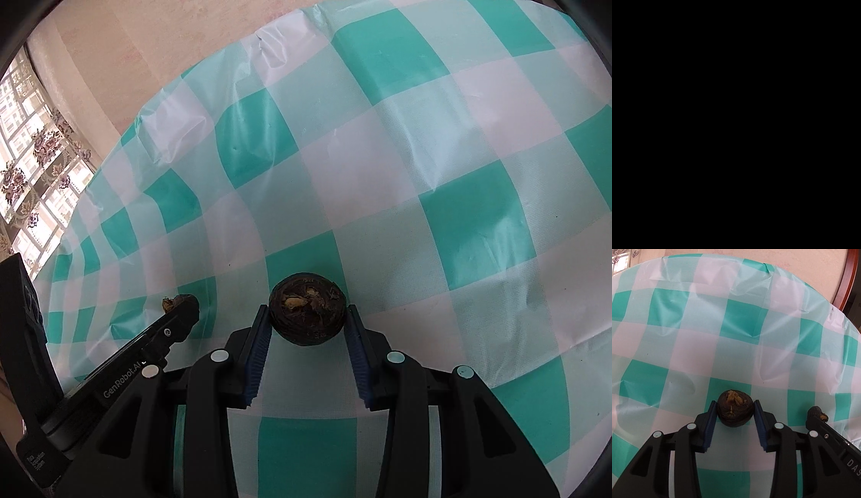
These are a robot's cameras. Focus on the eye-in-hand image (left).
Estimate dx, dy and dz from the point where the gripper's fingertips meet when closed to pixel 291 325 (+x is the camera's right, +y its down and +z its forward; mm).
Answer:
(-9, -3, -21)

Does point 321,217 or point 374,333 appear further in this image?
point 321,217

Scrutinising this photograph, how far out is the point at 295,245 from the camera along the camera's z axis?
6.33 inches

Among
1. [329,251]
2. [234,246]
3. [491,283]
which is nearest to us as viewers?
[491,283]

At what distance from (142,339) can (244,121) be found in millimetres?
159

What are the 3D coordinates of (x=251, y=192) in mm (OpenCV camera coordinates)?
(-41, -45, 166)

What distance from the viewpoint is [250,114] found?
142 millimetres

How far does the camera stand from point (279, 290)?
0.392 feet

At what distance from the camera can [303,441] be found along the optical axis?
0.095 meters

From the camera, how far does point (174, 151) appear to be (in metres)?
0.164

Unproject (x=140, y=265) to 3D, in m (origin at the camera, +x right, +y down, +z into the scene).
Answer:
(-0.200, 0.013, 0.231)

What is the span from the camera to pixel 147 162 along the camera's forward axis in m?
0.170

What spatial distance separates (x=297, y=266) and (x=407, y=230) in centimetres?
7.5

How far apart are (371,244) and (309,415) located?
0.334ft

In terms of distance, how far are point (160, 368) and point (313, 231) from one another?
0.390 ft

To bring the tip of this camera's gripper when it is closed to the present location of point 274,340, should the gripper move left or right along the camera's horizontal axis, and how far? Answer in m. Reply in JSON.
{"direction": "left", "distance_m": 0.022}

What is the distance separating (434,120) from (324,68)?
0.074 metres

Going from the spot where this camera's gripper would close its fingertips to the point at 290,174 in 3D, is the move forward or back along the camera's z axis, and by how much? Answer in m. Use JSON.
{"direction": "forward", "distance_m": 0.022}

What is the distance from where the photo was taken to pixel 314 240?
15.3 centimetres

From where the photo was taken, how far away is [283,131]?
0.143 metres

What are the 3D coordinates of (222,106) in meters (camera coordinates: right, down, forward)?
(-0.064, -0.110, 0.142)

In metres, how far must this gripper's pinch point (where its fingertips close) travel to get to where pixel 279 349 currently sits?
0.031

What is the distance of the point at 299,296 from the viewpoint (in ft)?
0.371

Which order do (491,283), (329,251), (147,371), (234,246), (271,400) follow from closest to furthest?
1. (147,371)
2. (491,283)
3. (271,400)
4. (329,251)
5. (234,246)

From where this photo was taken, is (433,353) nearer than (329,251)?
Yes

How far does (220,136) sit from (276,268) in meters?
0.109
